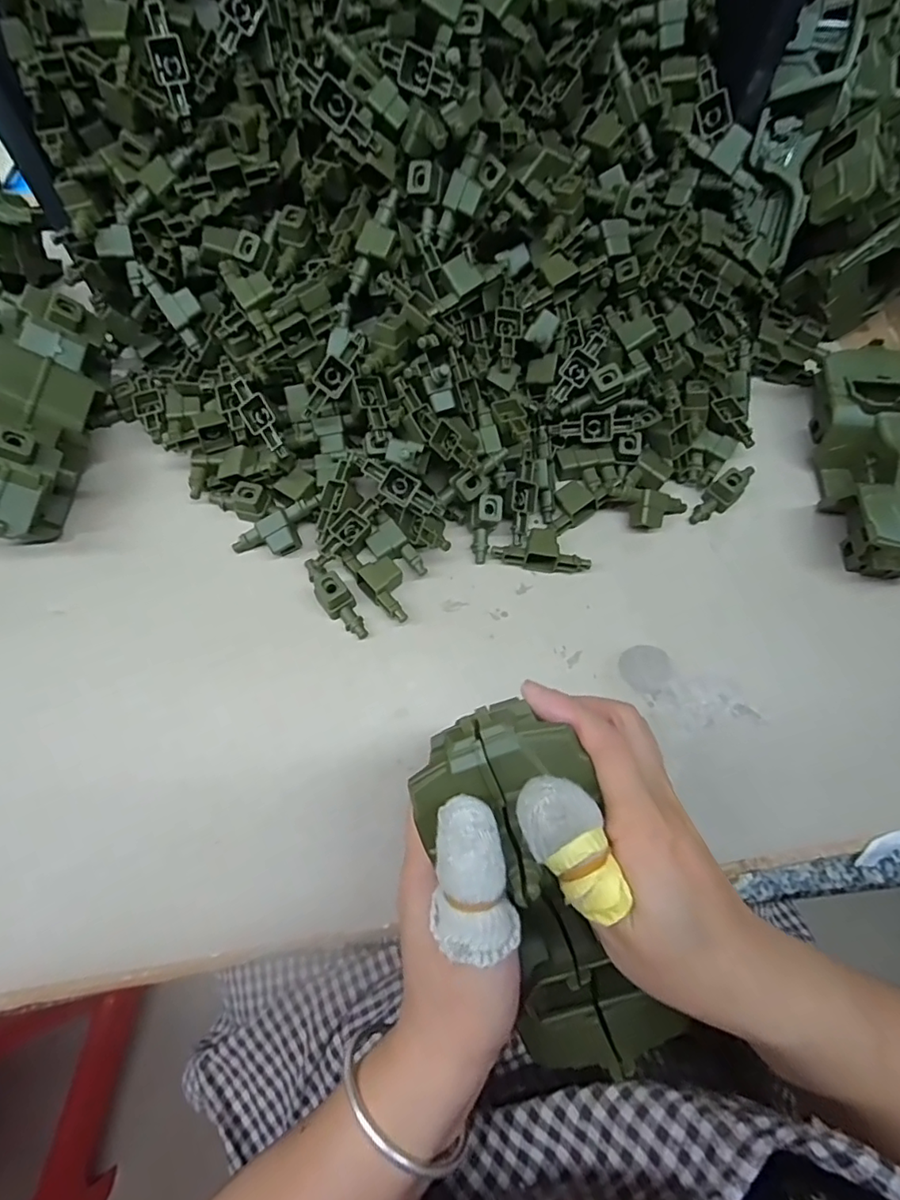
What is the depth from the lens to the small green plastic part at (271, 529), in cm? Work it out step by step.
Edges: (233, 543), (317, 509)
True span parallel to the image plane ≈ 6.3 cm
Span in pixels = √((317 − 233)² + (543 − 509)²) = 91 px
Focal length ≈ 560 px
Distance = focal length × true span / span in pixels = 560 × 6.3 / 91 = 38.8 cm
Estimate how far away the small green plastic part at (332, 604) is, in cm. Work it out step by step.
Edges: (308, 559), (364, 638)
True span parallel to the image plane ≈ 6.5 cm
Span in pixels = √((364 − 308)² + (638 − 559)²) = 97 px
Distance = focal length × true span / span in pixels = 560 × 6.5 / 97 = 37.5 cm
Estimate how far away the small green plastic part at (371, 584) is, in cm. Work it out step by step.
Edges: (353, 555), (401, 623)
True span parallel to the image plane ≈ 5.7 cm
Span in pixels = √((401 − 353)² + (623 − 555)²) = 83 px
Distance = focal length × true span / span in pixels = 560 × 5.7 / 83 = 38.5 cm
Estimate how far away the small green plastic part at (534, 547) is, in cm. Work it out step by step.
Edges: (491, 548), (591, 564)
True span parallel to the image plane ≈ 7.1 cm
Span in pixels = √((591 − 491)² + (564 − 548)²) = 101 px
Distance = focal length × true span / span in pixels = 560 × 7.1 / 101 = 39.4 cm
